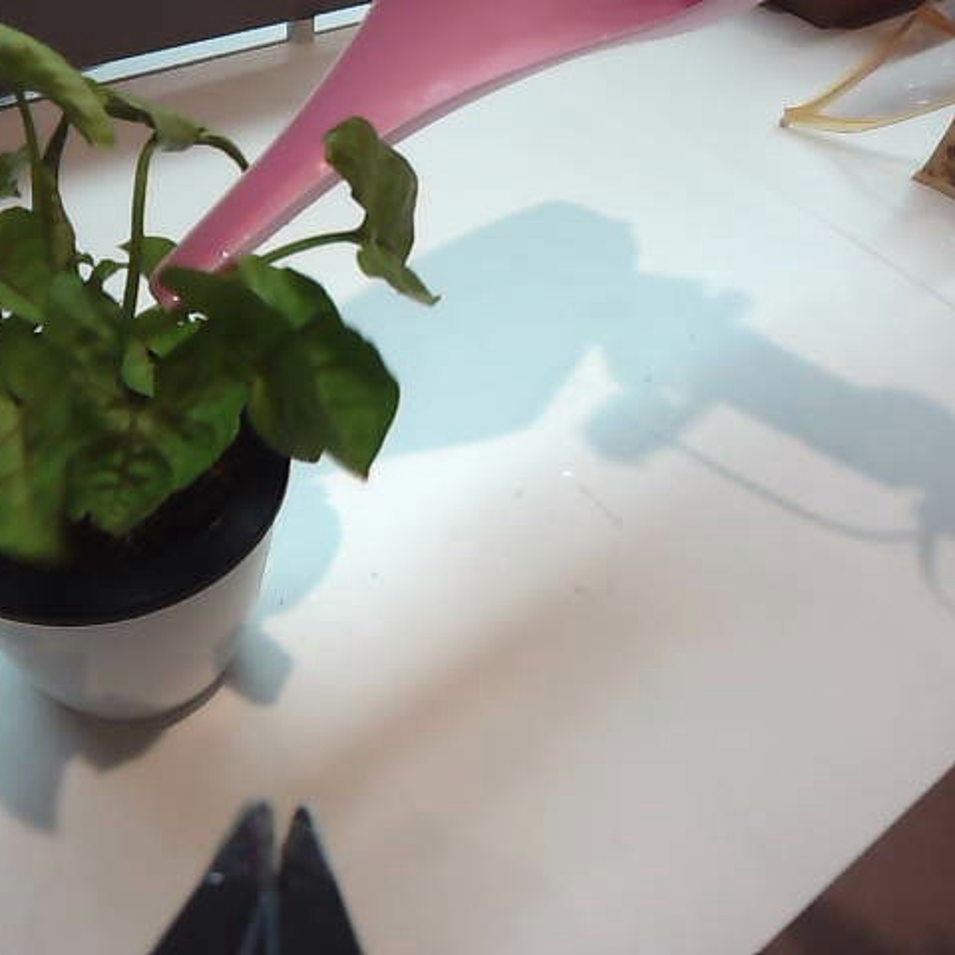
**Check the distance from my fingertips to the pink spout at <293, 166>.**
Approx. 0.24 m.

**Would the gripper have to move left or right to meet the plant at <72, 396>?**
Left.

**Let me know the depth of the plant at <72, 396>.**
Approx. 0.22 m.

